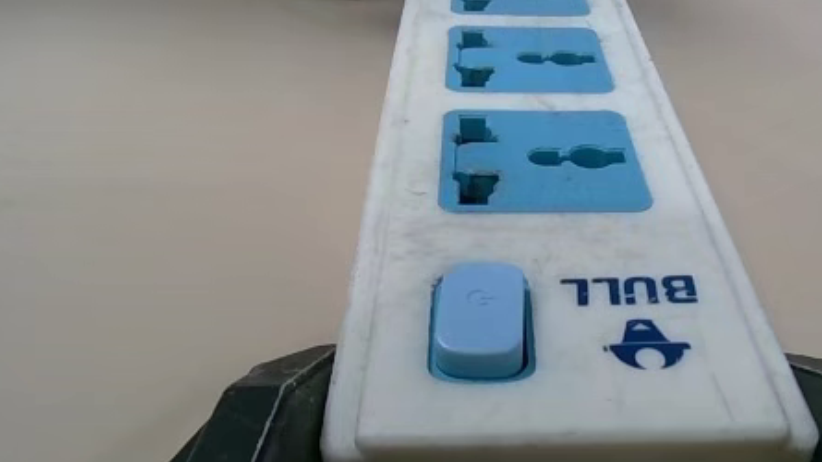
**depth of the blue switch near (481, 298)
Roughly is fine. Write numbers in words.**
Three inches.

